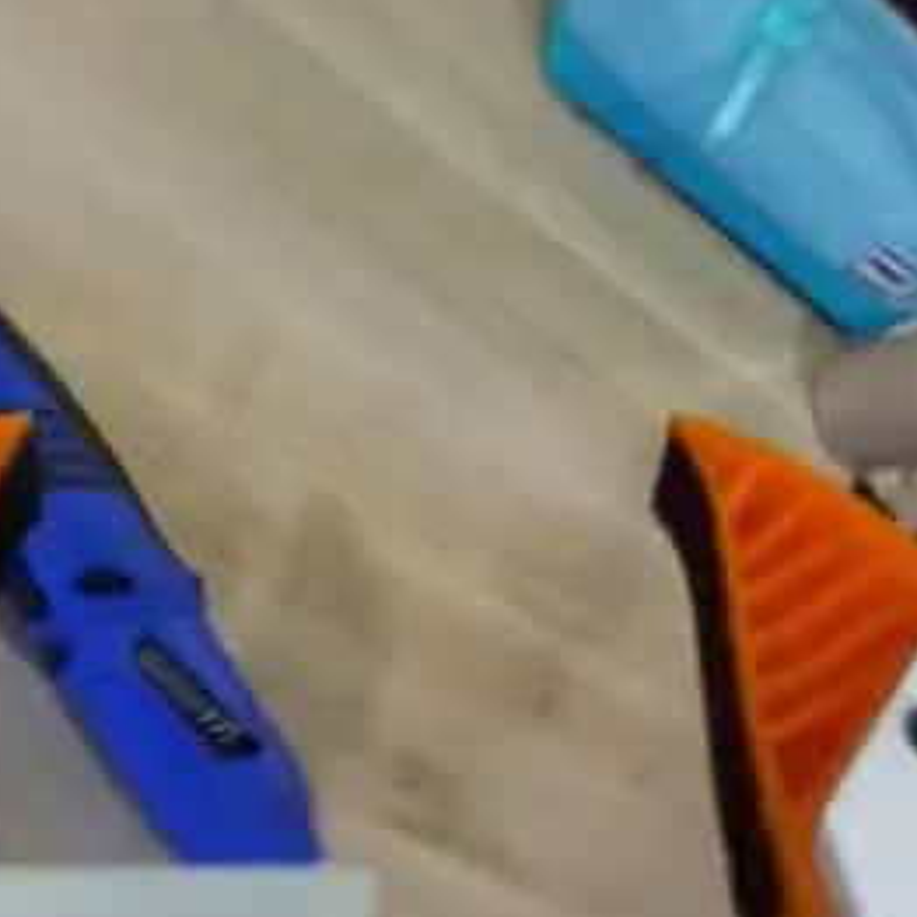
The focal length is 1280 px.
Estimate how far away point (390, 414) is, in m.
0.467
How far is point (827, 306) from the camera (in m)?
0.564
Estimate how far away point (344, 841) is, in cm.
44.0
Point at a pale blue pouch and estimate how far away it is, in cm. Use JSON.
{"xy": [796, 85], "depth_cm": 47.8}
